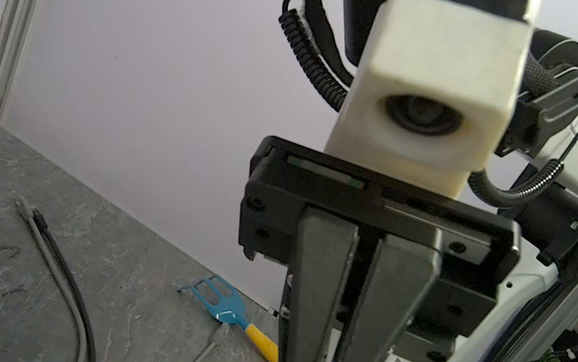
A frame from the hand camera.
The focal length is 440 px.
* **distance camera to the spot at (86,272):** 567 mm
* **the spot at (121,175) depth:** 814 mm
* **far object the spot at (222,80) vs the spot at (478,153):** the spot at (222,80)
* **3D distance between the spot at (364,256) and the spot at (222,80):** 639 mm
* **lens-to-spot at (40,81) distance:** 810 mm
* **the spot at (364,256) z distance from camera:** 156 mm
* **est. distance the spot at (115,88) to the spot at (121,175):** 147 mm
